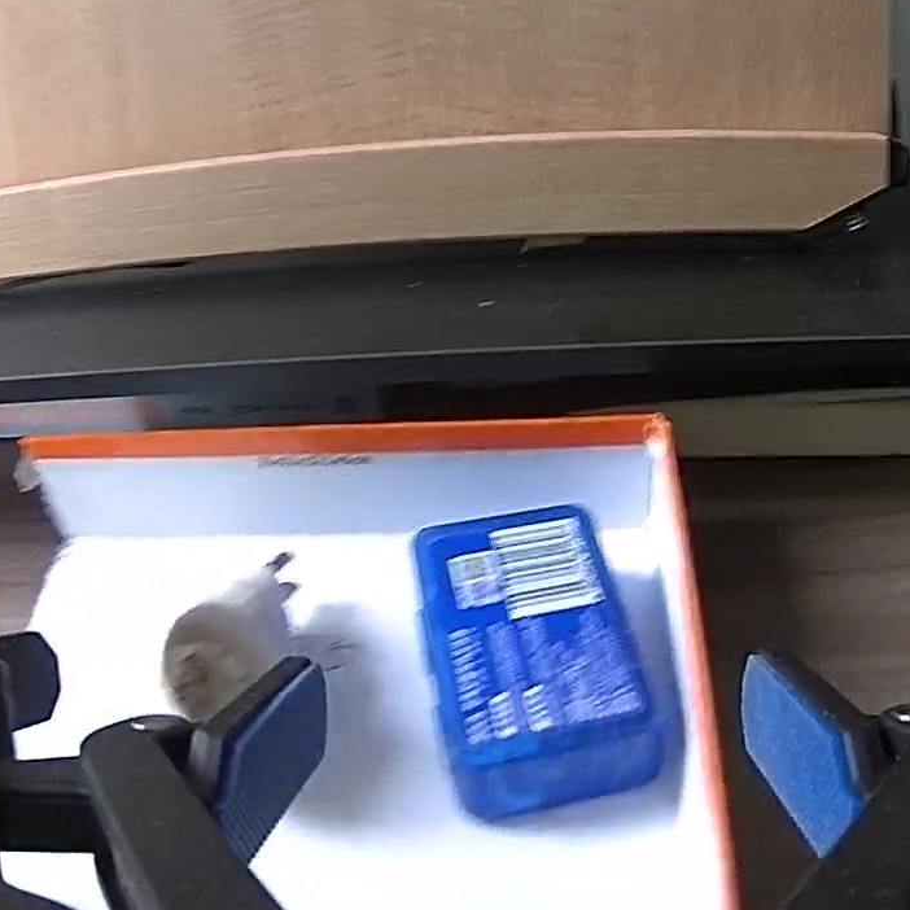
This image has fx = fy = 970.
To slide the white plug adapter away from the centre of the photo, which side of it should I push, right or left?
right
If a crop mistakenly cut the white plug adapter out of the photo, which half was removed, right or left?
left
